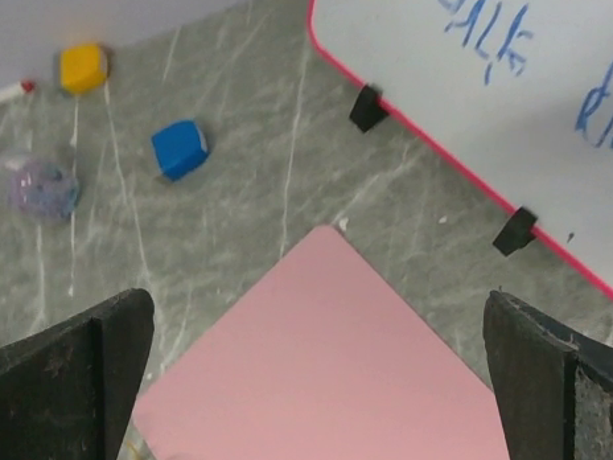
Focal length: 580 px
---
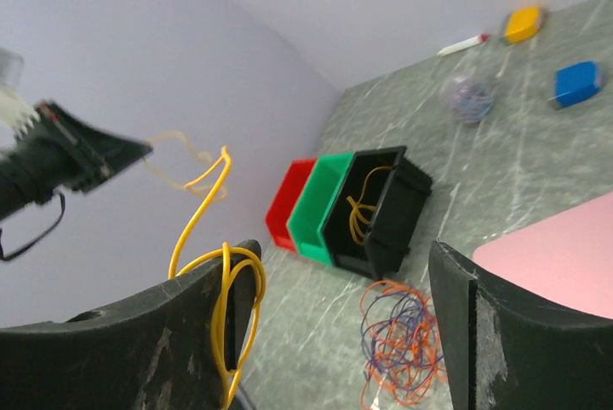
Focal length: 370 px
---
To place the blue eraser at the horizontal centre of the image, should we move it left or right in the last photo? left
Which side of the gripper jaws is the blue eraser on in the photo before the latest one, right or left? left
